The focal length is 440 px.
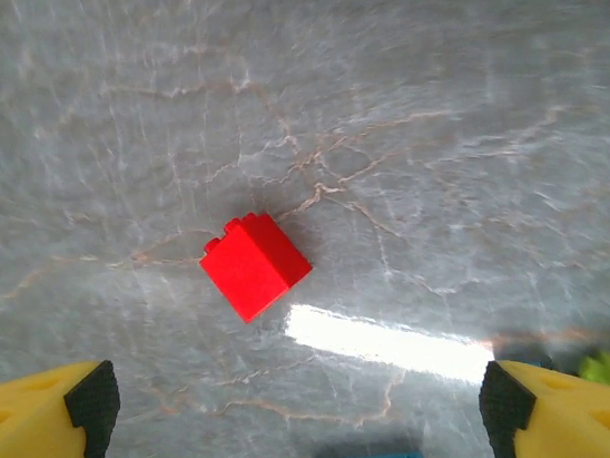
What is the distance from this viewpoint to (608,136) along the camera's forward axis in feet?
0.567

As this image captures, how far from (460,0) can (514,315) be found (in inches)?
5.49

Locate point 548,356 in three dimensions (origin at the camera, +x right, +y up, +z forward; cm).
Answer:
(10.9, -5.7, 19.7)

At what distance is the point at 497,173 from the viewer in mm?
189

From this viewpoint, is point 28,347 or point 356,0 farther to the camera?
point 28,347

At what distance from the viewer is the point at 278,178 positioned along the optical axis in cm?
22.4

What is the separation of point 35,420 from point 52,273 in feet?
0.866

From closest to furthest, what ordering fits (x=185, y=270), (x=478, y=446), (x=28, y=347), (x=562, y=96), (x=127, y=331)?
1. (x=562, y=96)
2. (x=478, y=446)
3. (x=185, y=270)
4. (x=127, y=331)
5. (x=28, y=347)

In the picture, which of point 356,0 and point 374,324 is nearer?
point 356,0

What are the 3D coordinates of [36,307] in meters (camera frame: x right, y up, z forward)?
(-0.193, -0.056, 0.307)

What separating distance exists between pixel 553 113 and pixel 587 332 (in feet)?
0.311

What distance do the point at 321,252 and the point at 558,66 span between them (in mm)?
131

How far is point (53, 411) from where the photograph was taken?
0.071 metres

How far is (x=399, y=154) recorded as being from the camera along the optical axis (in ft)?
0.661

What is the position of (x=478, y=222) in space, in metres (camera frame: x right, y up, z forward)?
(0.077, 0.003, 0.196)

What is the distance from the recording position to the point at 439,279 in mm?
207

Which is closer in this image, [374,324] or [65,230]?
[374,324]

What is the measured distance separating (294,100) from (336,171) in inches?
1.60

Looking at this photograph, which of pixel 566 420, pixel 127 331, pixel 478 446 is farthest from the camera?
pixel 127 331

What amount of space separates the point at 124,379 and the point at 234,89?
0.670 ft

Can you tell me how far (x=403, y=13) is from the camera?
18.9 centimetres

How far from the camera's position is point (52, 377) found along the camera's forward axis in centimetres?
8.0

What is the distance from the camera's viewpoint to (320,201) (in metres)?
0.219
